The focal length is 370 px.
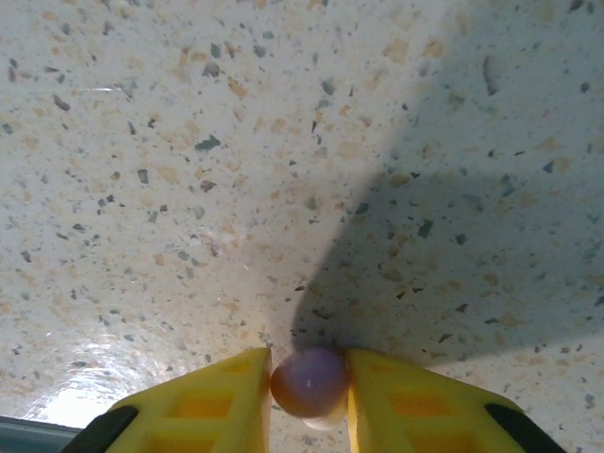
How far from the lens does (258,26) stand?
2.61 inches

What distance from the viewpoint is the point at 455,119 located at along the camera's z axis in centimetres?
6.6

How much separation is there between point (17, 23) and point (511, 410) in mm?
118

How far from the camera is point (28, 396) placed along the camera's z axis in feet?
0.411

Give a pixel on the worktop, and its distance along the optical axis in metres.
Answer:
[190, 142], 0.077 metres

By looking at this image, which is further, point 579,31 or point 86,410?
point 86,410

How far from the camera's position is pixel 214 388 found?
7.0 centimetres

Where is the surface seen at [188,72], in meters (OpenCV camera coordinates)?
(-0.022, -0.031, 0.072)

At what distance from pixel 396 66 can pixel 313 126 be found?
0.018 meters

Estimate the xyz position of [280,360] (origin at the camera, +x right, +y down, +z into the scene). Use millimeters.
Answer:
(-6, 34, 97)

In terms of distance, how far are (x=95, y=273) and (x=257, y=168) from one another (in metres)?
0.055

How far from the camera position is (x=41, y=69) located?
7.7 cm

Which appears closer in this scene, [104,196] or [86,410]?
[104,196]

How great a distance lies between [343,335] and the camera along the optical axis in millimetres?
90

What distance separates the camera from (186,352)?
4.04 inches

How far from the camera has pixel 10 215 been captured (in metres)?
0.095

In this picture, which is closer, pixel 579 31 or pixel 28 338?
pixel 579 31

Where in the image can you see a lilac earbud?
(309, 377)
